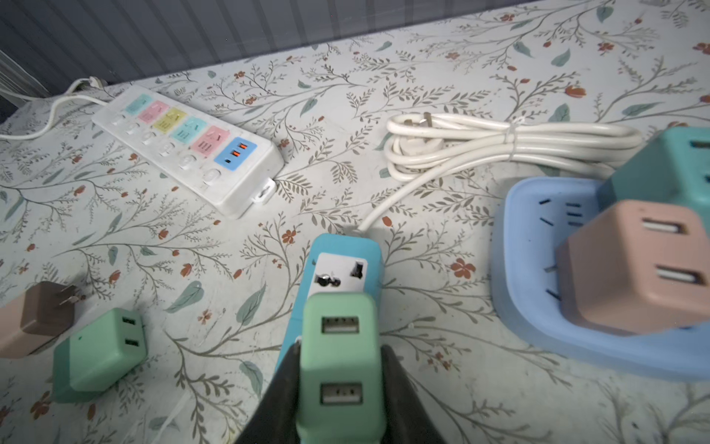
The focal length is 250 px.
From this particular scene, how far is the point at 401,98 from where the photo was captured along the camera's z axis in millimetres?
276

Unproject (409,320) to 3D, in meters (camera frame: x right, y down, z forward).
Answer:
(0.045, 0.065, 0.165)

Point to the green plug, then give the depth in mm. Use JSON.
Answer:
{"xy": [340, 369], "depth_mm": 75}

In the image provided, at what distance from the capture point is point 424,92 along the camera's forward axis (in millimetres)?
273

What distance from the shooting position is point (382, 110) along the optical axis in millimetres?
273

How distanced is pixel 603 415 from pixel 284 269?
0.662 ft

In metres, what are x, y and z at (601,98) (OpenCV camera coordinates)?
(0.230, -0.097, 0.220)

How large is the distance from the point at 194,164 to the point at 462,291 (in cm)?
25.7

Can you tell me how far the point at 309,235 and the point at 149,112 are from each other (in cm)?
27.6

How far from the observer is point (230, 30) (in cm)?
41.6

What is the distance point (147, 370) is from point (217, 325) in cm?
5.7

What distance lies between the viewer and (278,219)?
8.99 inches

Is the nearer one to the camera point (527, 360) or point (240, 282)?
point (527, 360)

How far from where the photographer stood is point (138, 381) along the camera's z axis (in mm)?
182

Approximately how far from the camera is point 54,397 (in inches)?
6.39

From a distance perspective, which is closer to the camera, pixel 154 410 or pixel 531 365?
pixel 531 365

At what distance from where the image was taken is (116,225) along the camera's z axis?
269 mm

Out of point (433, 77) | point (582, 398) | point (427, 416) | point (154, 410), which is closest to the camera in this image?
point (427, 416)
